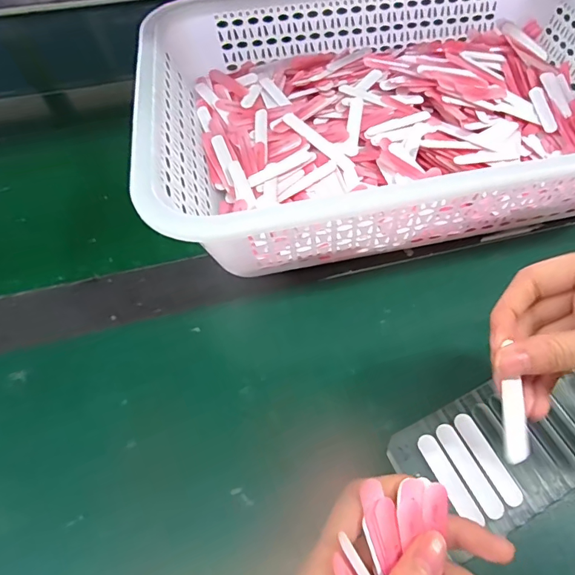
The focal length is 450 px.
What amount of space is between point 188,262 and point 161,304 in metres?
0.035

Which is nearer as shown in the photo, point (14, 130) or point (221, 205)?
point (221, 205)

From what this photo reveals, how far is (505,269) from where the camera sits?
0.950 feet

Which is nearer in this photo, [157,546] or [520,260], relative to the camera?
[157,546]

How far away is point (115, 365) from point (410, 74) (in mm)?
309

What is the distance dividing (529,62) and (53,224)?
0.423 m

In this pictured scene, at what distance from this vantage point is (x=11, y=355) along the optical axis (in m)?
0.302

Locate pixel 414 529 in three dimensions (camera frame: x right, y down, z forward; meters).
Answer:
(0.053, 0.100, 0.175)

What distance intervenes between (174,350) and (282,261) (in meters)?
0.087

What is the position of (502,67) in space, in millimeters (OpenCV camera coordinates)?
(193, -198, 378)

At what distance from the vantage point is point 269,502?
23.7 cm

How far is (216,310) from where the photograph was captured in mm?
303

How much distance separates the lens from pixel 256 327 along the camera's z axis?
29.2 centimetres

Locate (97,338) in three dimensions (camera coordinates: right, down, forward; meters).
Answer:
(-0.115, 0.032, 0.300)

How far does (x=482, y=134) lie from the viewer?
32.8cm

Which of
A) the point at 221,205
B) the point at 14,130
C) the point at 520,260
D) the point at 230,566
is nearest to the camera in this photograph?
the point at 230,566

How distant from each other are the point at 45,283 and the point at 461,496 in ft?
0.979

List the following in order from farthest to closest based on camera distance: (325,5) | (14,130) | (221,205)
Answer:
1. (14,130)
2. (325,5)
3. (221,205)

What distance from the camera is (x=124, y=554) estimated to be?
0.778 ft

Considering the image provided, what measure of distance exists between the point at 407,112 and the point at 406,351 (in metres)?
0.197

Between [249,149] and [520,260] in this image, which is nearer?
[520,260]

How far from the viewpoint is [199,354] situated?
0.946ft

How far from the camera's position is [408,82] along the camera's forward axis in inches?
14.00
